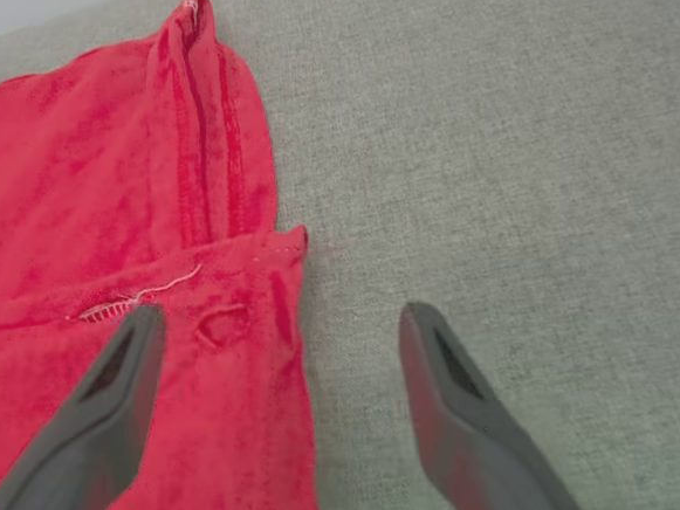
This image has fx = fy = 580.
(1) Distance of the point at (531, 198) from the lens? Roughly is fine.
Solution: 20 cm
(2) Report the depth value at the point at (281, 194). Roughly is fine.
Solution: 21 cm
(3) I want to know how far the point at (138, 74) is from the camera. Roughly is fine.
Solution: 25 cm
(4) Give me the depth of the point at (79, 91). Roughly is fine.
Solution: 25 cm
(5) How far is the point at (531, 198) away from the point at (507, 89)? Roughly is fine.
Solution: 5 cm
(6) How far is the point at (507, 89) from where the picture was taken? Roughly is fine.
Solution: 22 cm
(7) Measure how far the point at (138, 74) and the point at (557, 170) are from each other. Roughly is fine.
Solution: 18 cm
